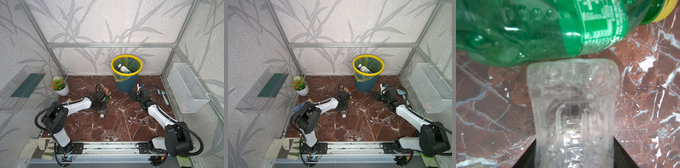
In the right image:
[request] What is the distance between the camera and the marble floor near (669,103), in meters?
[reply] ~0.128m
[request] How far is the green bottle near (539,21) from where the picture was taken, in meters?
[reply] ~0.055m
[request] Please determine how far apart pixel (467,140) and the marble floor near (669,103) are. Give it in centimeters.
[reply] ~23.1cm
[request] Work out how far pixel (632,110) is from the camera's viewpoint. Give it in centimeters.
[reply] ~12.4cm
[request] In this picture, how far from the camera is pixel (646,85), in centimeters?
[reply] ~12.0cm
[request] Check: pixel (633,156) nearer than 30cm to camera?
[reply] Yes
